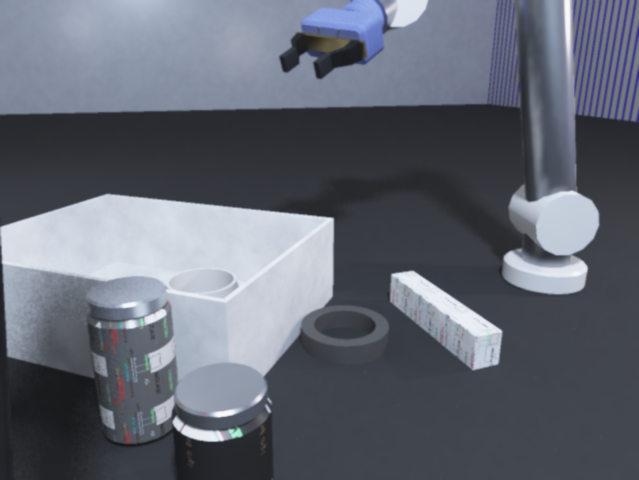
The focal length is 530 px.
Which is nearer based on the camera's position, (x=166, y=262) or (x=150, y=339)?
(x=150, y=339)

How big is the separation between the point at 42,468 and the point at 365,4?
697 mm

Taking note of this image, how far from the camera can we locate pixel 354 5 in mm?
776

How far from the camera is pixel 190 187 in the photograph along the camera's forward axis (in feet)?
4.874

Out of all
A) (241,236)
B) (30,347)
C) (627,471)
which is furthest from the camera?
(241,236)

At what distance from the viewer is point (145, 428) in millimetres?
476

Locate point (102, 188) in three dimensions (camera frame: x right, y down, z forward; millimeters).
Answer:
(-598, -141, 1470)

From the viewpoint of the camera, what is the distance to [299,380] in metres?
0.584

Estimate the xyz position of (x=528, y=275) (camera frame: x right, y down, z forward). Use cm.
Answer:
(31.5, 5.3, 80.5)

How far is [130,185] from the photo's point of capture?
4.945 feet

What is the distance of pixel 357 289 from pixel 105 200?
0.440 metres

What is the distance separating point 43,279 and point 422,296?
0.446m

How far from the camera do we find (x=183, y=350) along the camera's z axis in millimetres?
528

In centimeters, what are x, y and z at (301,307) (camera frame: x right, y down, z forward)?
(-2.3, 8.5, 67.7)

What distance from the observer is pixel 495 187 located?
1.498 meters

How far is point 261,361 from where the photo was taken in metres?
0.581

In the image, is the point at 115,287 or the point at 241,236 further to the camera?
the point at 241,236

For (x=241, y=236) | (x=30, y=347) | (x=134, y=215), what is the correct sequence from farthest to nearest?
(x=134, y=215) → (x=241, y=236) → (x=30, y=347)

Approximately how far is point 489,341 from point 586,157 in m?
1.651

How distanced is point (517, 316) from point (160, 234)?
56.1cm

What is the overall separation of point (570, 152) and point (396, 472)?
53.2cm

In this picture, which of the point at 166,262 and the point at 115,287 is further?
the point at 166,262

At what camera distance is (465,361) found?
2.017ft
